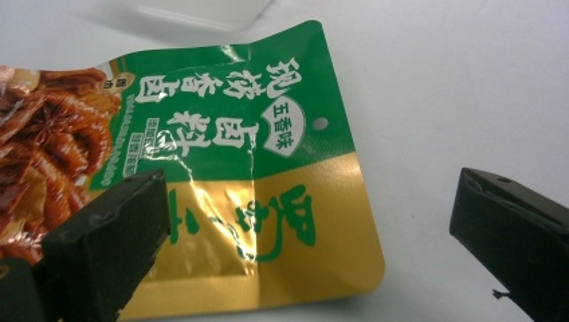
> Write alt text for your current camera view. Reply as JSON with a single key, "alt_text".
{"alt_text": "A green and gold food packet with Chinese writing lies on a white surface, with two dark gripper fingers at the sides of the view."}
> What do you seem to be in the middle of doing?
Probably reaching for a food packet
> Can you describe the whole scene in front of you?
A shiny green and gold packet with Chinese lettering and a picture of brown, saucy food lies on a plain white surface. My two dark gripper fingers show at the lower left and right, with the left one overlapping part of the packet. Part of a pale object is visible at the top edge, and there is a small dark mark or scrap near the right finger.
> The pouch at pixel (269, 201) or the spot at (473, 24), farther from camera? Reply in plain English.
Given the pouch at pixel (269, 201) and the spot at (473, 24), the farther one from the lens is the spot at (473, 24).
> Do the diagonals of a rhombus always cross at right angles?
Yes, the diagonals of a rhombus are always perpendicular to each other.
